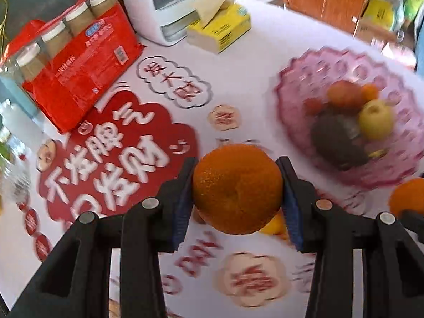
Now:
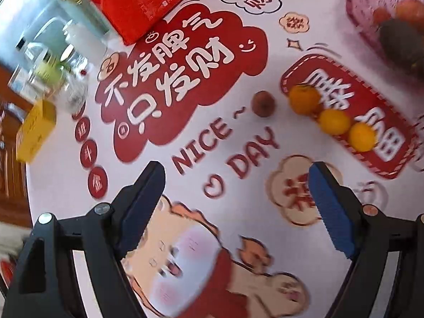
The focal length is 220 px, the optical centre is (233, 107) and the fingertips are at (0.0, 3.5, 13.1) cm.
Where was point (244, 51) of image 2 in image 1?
[176, 154]
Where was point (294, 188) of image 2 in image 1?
[241, 280]
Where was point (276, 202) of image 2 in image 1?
[228, 292]
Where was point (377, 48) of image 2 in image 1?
[309, 145]
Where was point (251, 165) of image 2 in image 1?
[199, 265]
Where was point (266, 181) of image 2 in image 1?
[215, 277]
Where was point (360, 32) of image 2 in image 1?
[291, 128]
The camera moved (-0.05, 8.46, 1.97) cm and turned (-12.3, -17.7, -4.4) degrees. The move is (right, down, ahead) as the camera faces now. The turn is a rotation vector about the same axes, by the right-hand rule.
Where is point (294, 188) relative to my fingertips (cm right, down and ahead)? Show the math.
Match in image 1: (241, 280)
Lens distortion: too large to triangulate
Estimated depth ≈ 23.5 cm
Right of the camera ≈ 7.0 cm
Down from the camera ≈ 9.4 cm
From the fingertips = (right, down, depth) - fingertips = (7.0, 9.4, 23.5) - (0.0, 3.5, 13.1) = (7.0, 5.9, 10.4) cm
If I closed now, would that point be between the fingertips? no
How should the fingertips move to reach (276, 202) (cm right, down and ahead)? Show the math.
Match in image 1: (228, 292)
Lens distortion: too large to triangulate
Estimated depth ≈ 23.3 cm
Right of the camera ≈ 5.0 cm
Down from the camera ≈ 10.9 cm
From the fingertips = (right, down, depth) - fingertips = (5.0, 10.9, 23.3) - (0.0, 3.5, 13.1) = (5.0, 7.4, 10.2) cm
If I closed now, would that point be between the fingertips? no
